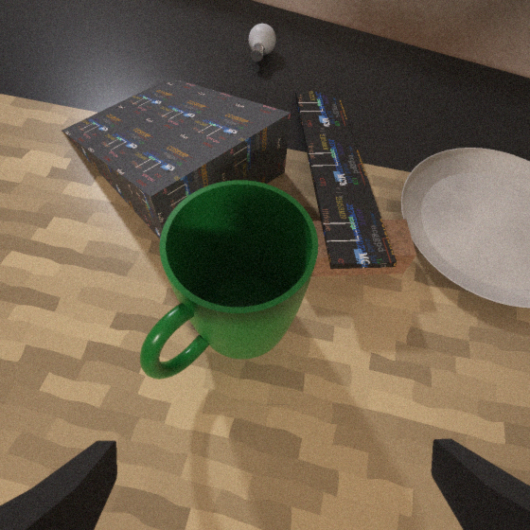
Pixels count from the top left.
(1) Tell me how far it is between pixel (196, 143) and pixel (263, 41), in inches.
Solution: 8.2 inches
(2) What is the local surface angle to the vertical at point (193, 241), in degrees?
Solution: 3°
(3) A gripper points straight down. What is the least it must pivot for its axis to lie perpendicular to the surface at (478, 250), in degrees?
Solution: 0°
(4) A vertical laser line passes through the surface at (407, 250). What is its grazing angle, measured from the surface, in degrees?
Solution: 88°
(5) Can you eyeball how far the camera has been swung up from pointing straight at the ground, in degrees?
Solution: 30°
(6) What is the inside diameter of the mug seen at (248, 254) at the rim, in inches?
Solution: 3.0 inches
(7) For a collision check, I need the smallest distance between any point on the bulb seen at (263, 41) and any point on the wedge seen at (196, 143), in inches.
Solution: 3.2 inches
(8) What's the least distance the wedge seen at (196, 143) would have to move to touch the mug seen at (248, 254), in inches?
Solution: 1.7 inches
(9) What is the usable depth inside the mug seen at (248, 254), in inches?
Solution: 3.8 inches
